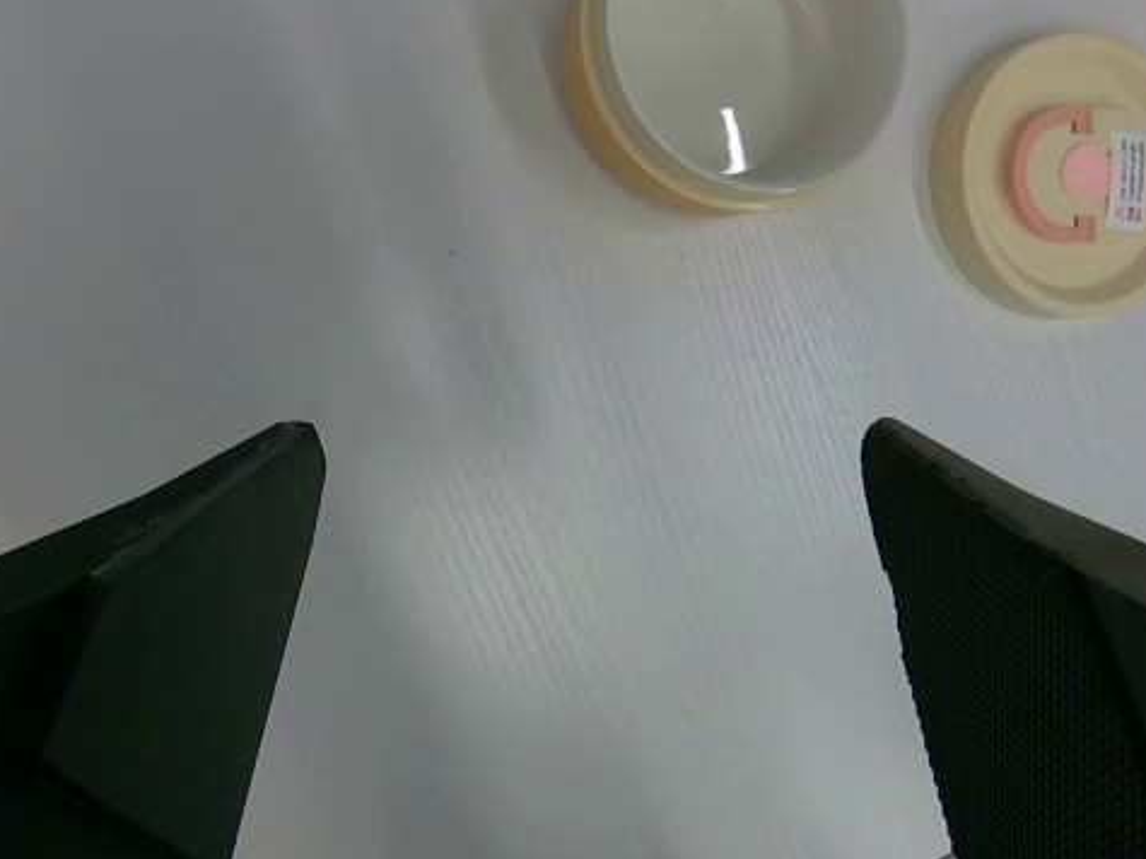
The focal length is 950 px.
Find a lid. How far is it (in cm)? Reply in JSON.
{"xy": [1065, 179], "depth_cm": 37.4}
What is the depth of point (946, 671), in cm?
11.5
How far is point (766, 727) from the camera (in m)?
0.36
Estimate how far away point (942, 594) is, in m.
0.12
